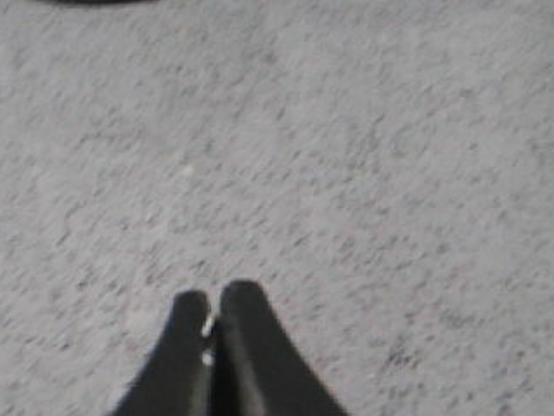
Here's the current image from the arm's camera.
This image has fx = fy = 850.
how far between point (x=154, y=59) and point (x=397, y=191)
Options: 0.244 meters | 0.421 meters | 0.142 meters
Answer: 0.142 meters
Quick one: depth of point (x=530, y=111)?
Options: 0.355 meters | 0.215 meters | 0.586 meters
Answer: 0.355 meters
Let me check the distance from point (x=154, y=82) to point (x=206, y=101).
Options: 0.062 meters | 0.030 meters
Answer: 0.030 meters
